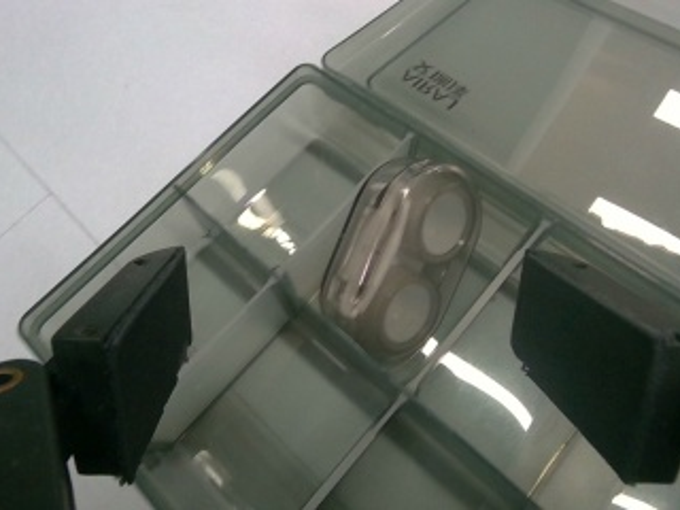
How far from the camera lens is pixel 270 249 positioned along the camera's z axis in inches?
7.12

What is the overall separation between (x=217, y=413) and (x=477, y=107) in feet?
0.522

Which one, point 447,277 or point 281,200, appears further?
point 281,200

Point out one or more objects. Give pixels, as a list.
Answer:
- clear smoky plastic compartment box [540, 128]

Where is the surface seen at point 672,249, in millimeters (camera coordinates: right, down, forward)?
(120, -2, 175)

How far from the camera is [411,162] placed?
0.138m

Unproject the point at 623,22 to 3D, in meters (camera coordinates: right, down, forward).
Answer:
(0.126, -0.104, 0.213)

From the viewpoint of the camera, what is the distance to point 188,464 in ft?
0.499

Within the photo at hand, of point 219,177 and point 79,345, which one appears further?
point 219,177

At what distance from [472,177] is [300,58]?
0.117 m

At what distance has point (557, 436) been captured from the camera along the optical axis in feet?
0.497

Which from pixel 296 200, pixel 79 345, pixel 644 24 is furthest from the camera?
pixel 644 24

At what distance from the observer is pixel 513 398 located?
6.16 inches

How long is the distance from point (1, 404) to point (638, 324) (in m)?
0.091

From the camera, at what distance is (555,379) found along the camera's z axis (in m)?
0.090

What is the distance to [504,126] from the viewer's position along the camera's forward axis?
19.5 centimetres

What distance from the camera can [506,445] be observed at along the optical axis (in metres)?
0.151

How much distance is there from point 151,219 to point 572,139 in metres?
0.166
